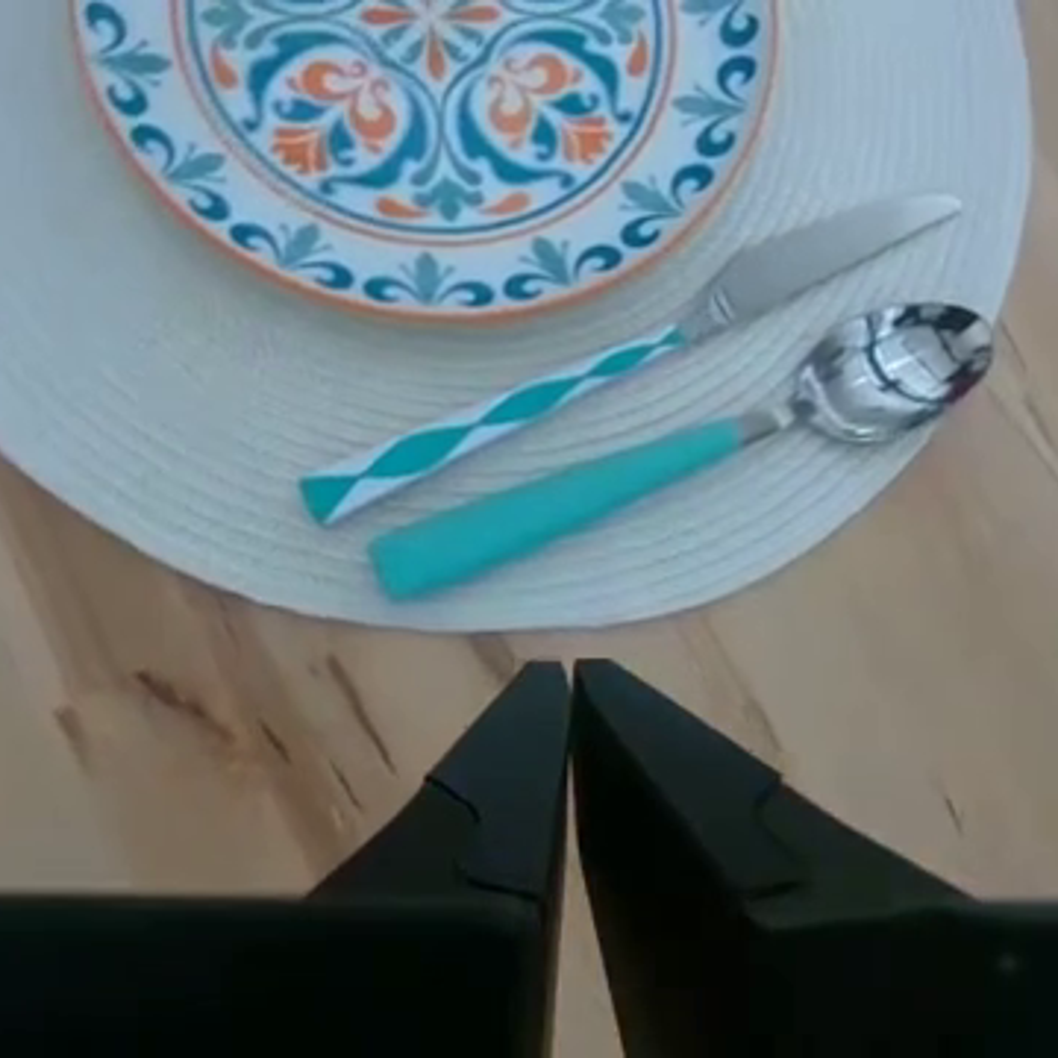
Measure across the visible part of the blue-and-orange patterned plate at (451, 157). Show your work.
Real span ≈ 17.1 cm
Edges: (133, 160), (739, 160)
Span in pixels = 739 - 133 = 606 px
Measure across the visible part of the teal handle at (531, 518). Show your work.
Real span ≈ 11.0 cm
Edges: (376, 574), (739, 445)
Span in pixels = √((739 - 376)² + (574 - 445)²) = 385 px
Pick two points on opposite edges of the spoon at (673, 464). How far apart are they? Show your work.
Real span ≈ 19.2 cm
Edges: (386, 588), (988, 330)
Span in pixels = √((988 - 386)² + (588 - 330)²) = 655 px
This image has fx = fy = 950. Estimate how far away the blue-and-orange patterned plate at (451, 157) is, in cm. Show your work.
Depth = focal length · real span / span in pixels = 950 · 17.1 / 606 = 26.8 cm
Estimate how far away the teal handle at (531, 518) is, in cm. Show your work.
Depth = focal length · real span / span in pixels = 950 · 11.0 / 385 = 27.1 cm
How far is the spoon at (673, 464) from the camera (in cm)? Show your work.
Depth = focal length · real span / span in pixels = 950 · 19.2 / 655 = 27.8 cm
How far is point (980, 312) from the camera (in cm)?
29.7
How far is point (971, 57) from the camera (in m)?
0.312
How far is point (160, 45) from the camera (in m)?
0.266
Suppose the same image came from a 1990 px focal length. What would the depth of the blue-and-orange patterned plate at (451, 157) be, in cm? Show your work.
Depth = focal length · real span / span in pixels = 1990 · 17.1 / 606 = 56.2 cm
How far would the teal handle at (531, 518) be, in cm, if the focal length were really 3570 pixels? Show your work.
Depth = focal length · real span / span in pixels = 3570 · 11.0 / 385 = 102.0 cm
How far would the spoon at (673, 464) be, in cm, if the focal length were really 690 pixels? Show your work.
Depth = focal length · real span / span in pixels = 690 · 19.2 / 655 = 20.2 cm
